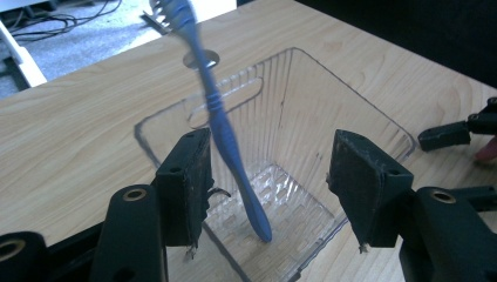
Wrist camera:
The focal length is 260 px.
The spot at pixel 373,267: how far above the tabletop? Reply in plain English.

Measured up from the tabletop, the spot at pixel 373,267 is at 0.000m.

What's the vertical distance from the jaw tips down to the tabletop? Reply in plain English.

To bring its tips level with the tabletop, the hand must descend 0.109m.

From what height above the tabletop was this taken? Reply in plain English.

The camera is 0.201m above the tabletop.

